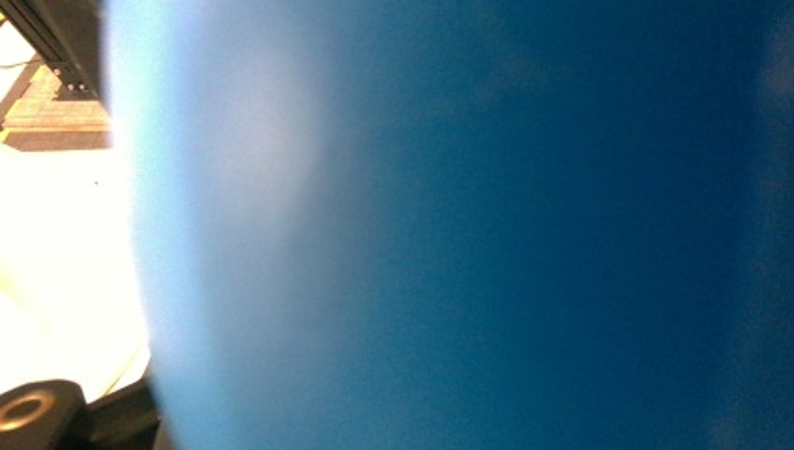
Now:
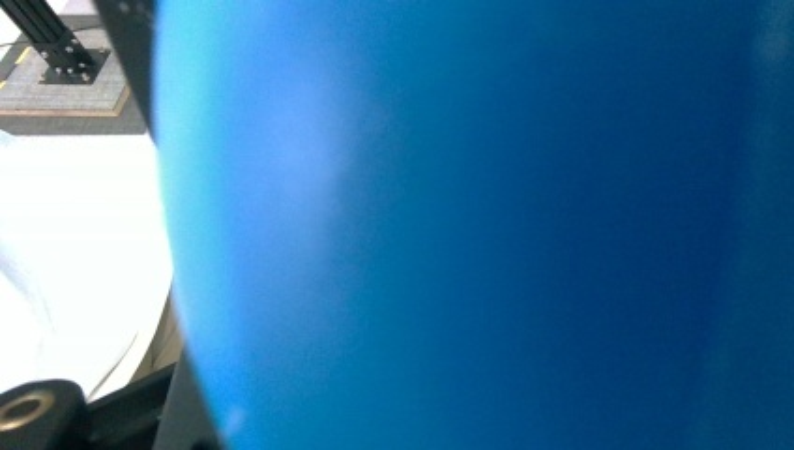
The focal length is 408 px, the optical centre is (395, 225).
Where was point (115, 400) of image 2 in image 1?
on the gripper
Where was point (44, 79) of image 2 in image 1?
[57, 96]
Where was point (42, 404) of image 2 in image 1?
on the gripper
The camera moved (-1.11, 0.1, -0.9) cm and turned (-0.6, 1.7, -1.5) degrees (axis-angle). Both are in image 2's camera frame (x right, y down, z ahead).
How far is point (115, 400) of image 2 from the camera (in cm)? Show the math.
Same point in image 1: it moves with the camera, so can't triangulate
Estimated depth ≈ 6.6 cm
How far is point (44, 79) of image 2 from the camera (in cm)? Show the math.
Same point in image 1: (57, 96)
Lens distortion: small
Without the rotation = (57, 96) rotated by (0.6, -1.7, 1.5) degrees = (39, 79)
Disparity in x = 39 − 44 = -5 px, too small to triangulate
Estimated depth ≈ 141.3 cm
